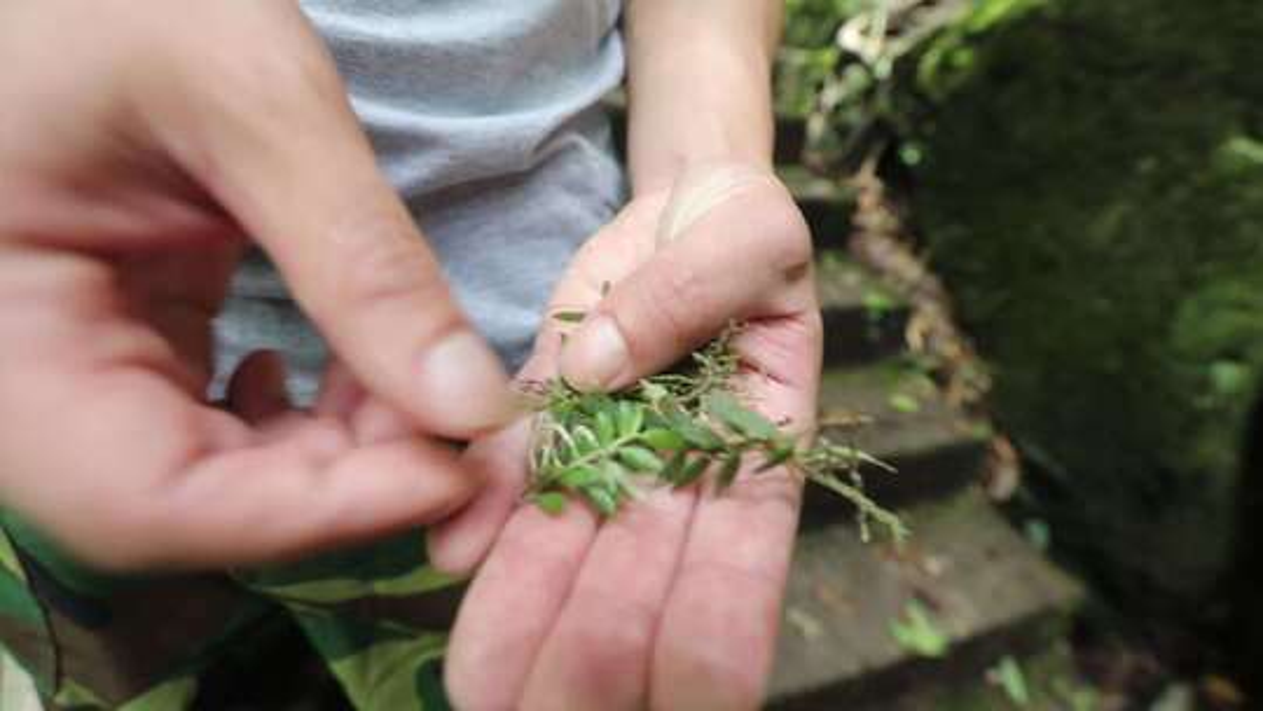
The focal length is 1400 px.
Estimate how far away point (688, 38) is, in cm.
42.5
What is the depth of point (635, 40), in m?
0.432
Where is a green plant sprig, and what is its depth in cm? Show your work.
Position in the image: (677, 443)
Edge pixels: (536, 429), (887, 466)
Size in the image = √((887 − 536)² + (466 − 429)²) = 353 px
Physical size ≈ 8.5 cm
Depth = focal length × physical size / size in the image = 1400 × 8.5 / 353 = 33.7 cm
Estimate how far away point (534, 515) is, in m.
0.318
